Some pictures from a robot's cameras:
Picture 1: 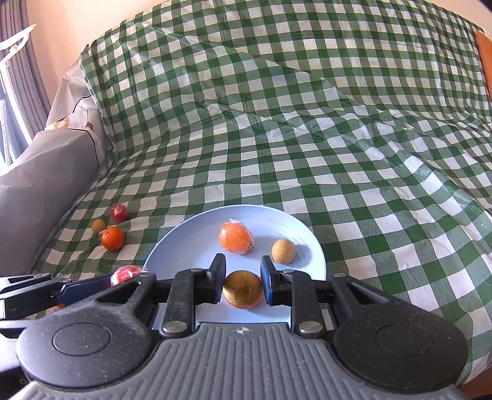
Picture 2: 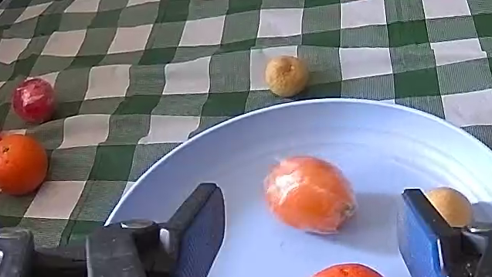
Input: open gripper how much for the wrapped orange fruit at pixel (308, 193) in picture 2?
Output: 2 inches
